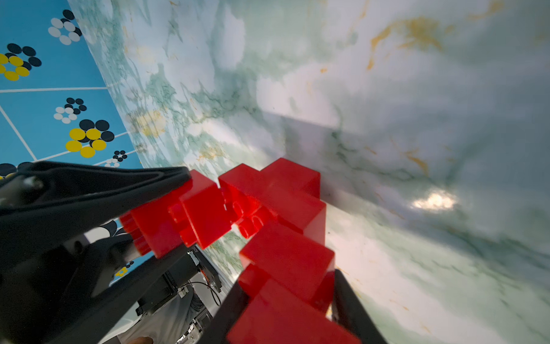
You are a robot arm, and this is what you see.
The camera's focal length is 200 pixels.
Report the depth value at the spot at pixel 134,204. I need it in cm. 10.1 cm
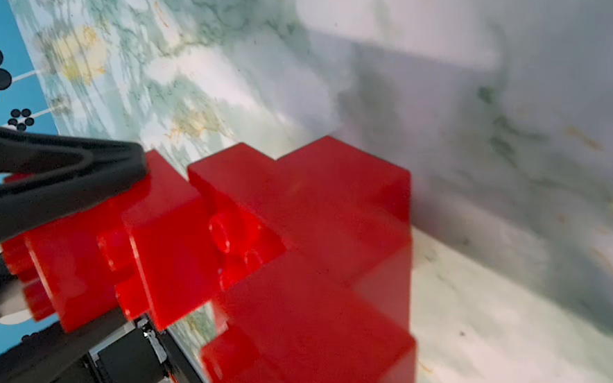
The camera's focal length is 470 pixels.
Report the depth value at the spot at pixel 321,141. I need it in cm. 12.8 cm
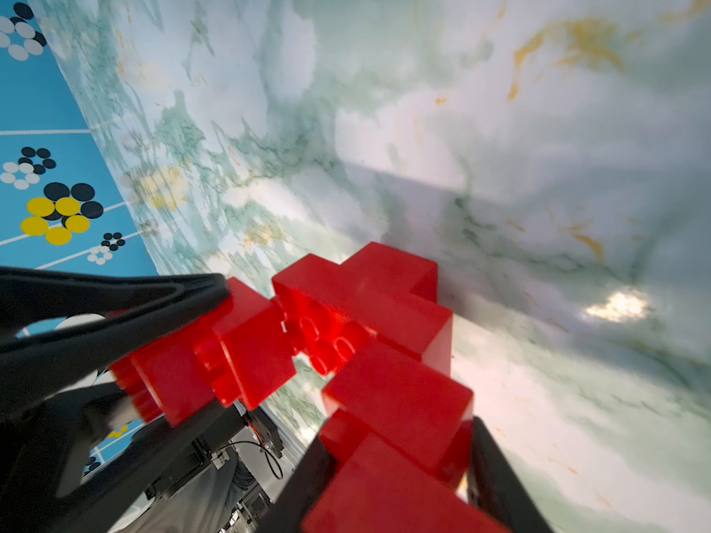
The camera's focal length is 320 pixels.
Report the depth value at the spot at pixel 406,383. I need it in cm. 7.5 cm
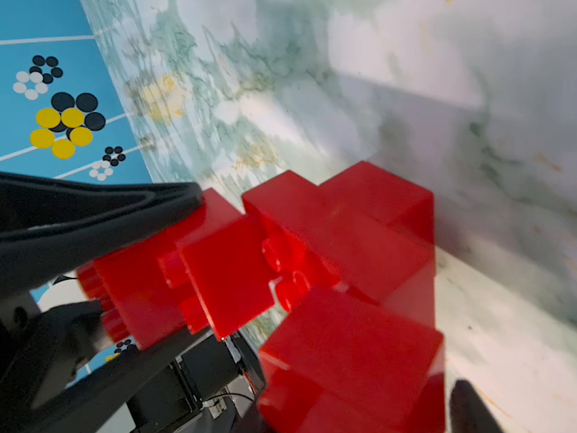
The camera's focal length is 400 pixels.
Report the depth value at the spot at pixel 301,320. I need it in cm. 8.1 cm
